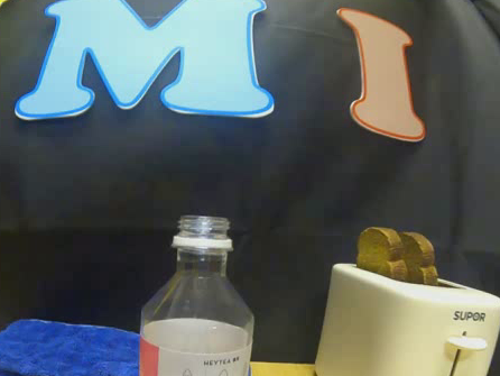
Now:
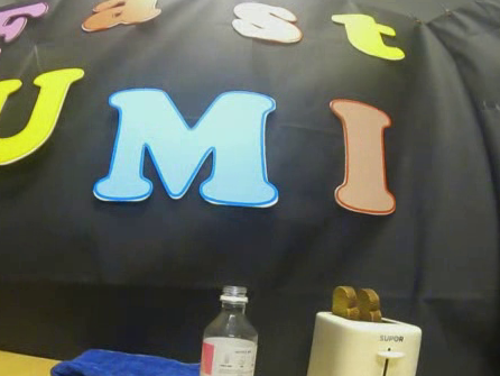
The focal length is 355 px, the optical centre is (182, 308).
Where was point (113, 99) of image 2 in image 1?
[51, 8]
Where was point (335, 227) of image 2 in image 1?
[350, 152]
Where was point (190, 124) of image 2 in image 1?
[149, 23]
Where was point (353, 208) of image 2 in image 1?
[374, 128]
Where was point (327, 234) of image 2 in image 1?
[340, 159]
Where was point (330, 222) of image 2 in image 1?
[343, 145]
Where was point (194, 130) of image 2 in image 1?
[155, 30]
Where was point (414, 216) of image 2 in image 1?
[448, 148]
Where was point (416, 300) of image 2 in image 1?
[454, 252]
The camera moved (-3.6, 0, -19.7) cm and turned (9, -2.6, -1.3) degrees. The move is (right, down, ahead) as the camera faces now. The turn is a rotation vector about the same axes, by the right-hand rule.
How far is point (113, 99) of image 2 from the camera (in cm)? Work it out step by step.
In image 1: (51, 8)
Lens distortion: too large to triangulate
Estimated depth ≈ 63.4 cm
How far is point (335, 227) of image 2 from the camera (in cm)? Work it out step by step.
In image 1: (350, 152)
Lens distortion: too large to triangulate
Estimated depth ≈ 63.6 cm
